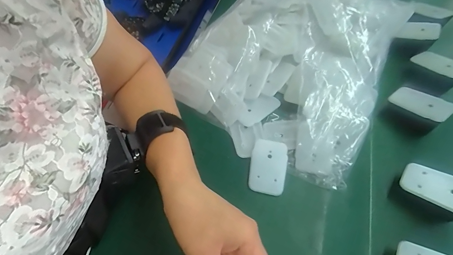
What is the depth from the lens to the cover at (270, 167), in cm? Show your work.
Opposite edges: (272, 140), (264, 193)
Real span across the line of sight: about 6.7 cm
Apparent span = sqrt((272 - 264)^2 + (193 - 140)^2) = 54 px
Focal length: about 260 px
Distance from the camera = focal length * real span / apparent span = 260 * 6.7 / 54 = 32.3 cm
